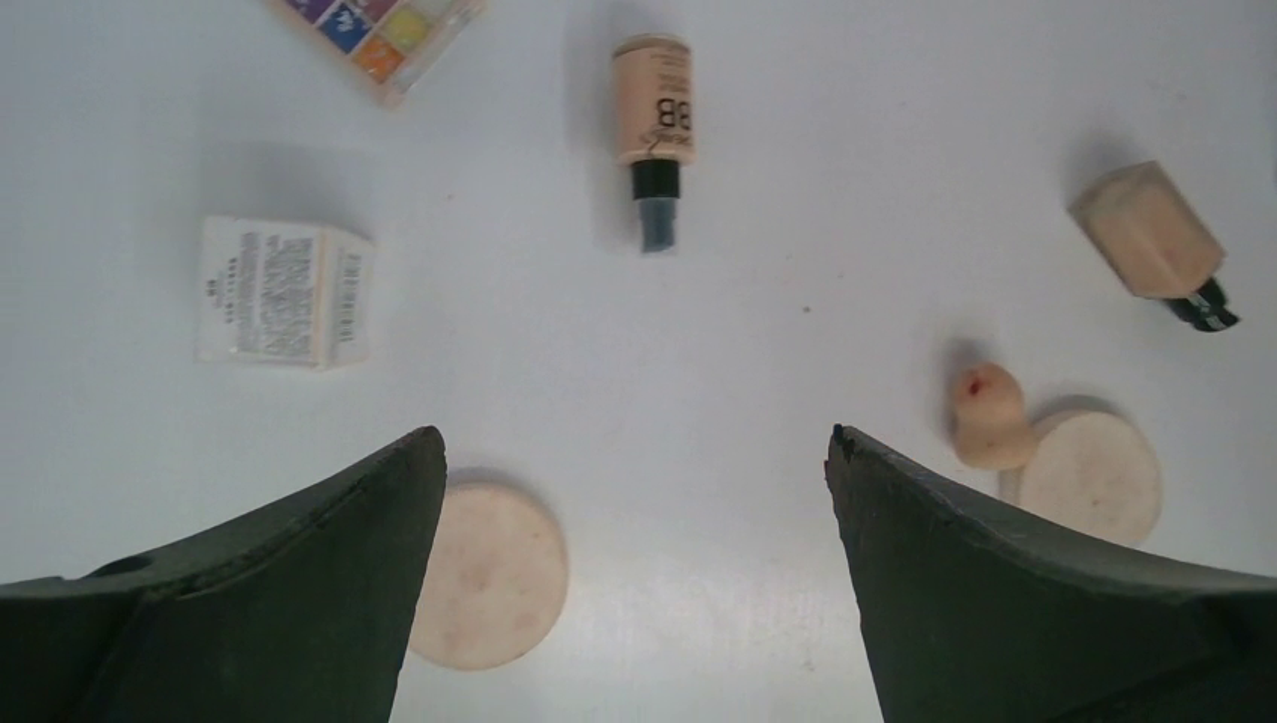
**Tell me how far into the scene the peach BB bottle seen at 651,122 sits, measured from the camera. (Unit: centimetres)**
Estimated at 28.2 centimetres.

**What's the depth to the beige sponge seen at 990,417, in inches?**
I'd say 12.5 inches.

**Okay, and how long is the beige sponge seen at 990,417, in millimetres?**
55 millimetres.

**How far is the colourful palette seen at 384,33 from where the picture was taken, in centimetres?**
Around 29.5 centimetres.

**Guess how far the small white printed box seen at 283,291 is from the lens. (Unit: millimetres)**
About 247 millimetres from the camera.

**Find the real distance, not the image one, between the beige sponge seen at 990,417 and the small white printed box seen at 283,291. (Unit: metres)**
Approximately 0.323 metres.

